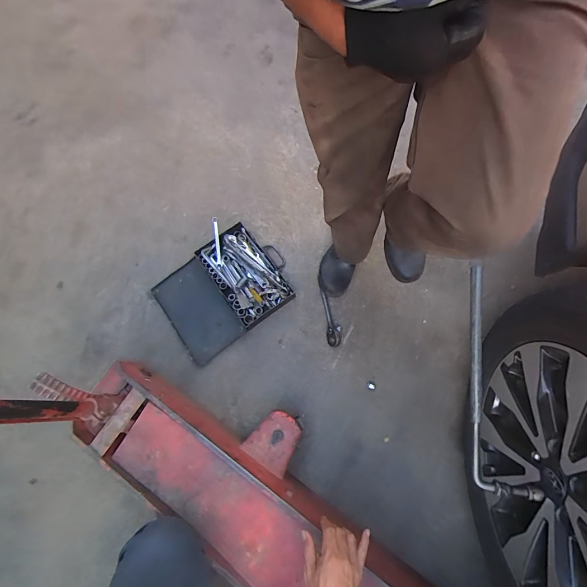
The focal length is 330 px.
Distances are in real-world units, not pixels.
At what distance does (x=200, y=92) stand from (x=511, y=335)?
148.3cm

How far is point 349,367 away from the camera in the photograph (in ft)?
3.451

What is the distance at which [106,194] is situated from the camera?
1324 millimetres

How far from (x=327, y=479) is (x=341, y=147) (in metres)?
0.884

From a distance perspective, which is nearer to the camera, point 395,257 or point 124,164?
point 395,257

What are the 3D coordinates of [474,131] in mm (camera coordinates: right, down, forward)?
(215, -192, 389)

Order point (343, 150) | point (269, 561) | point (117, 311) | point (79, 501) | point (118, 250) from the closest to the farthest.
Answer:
point (343, 150) < point (269, 561) < point (79, 501) < point (117, 311) < point (118, 250)

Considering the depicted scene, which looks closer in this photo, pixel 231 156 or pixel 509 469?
pixel 509 469

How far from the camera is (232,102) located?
1.431m

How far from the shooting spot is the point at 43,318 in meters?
1.134

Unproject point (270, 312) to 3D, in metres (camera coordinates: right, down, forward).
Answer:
(-0.078, 0.063, 1.105)

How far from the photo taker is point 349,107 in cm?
50.0

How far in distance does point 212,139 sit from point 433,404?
50.66 inches

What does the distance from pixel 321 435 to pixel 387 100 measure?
0.878 meters

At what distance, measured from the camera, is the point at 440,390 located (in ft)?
3.288

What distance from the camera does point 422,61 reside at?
0.332 m

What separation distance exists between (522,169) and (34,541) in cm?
140.1

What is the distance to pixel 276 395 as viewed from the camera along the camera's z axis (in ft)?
3.434

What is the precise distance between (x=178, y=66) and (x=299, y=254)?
3.341ft

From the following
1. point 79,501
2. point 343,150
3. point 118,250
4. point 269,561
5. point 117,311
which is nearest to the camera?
point 343,150

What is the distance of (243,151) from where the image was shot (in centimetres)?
134.2

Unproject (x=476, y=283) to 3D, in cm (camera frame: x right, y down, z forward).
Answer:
(37.8, -2.0, 67.6)
